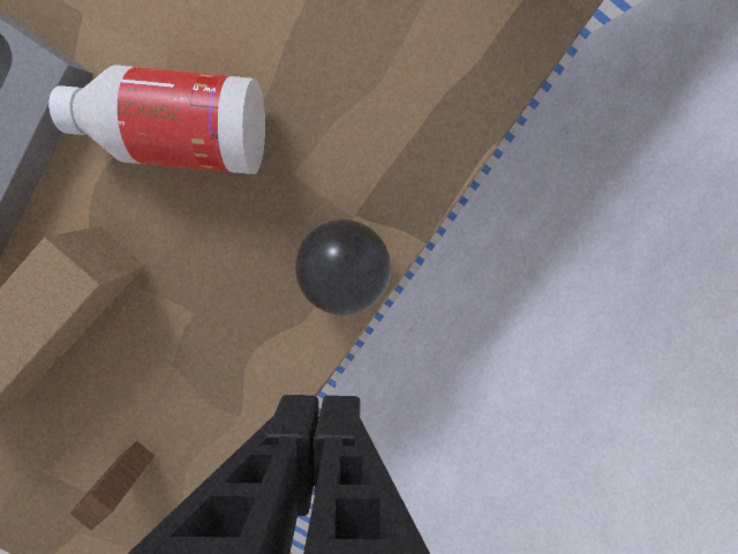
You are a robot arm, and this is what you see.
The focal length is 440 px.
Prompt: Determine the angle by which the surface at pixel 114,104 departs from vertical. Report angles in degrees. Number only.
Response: 83

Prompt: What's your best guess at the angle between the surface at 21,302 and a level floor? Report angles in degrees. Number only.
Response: 0

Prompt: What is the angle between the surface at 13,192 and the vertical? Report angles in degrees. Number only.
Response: 1

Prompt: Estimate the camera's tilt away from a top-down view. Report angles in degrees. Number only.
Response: 14

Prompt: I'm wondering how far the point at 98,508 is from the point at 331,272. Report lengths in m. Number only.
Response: 0.250

